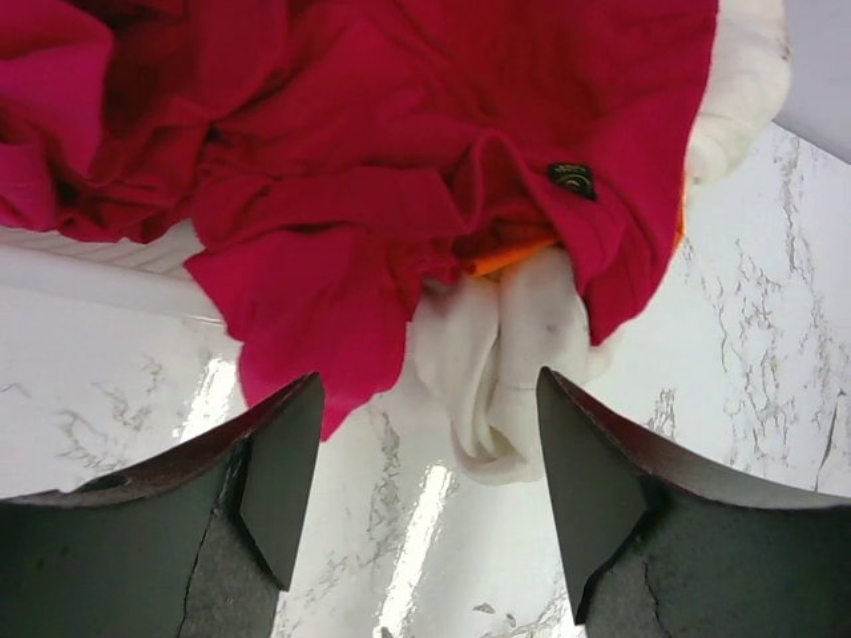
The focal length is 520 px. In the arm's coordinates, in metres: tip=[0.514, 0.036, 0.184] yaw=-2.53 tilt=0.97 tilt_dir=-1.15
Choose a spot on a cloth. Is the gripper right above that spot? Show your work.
Cloth: at (483, 338)
Where the gripper would land: (391, 378)
Gap right in the image ~ 0.033 m
Gap up in the image ~ 0.014 m
Image right, in the arm's axes = (cos(yaw), sin(yaw)) = (cos(-2.53), sin(-2.53)) = (-0.819, -0.574)
Image up, in the arm's axes = (-sin(yaw), cos(yaw)) = (0.574, -0.819)
Move = gap right * image right + gap up * image up = 0.033 * (-0.819, -0.574) + 0.014 * (0.574, -0.819) = (-0.019, -0.030) m
Target = tip + move = (0.514, 0.036) + (-0.019, -0.030) = (0.495, 0.006) m
Length of the move = sqrt((-0.019)**2 + (-0.030)**2) = 0.036 m
Lined up (within 0.02 m)? 0.036 >= 0.02, so no
